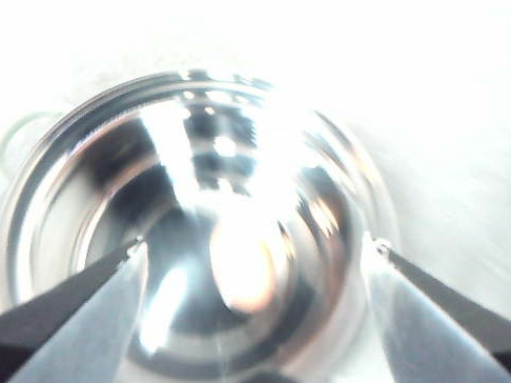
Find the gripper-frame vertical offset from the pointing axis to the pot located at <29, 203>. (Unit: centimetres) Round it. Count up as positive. -6
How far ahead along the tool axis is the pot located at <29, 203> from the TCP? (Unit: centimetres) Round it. 14
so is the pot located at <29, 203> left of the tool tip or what Yes
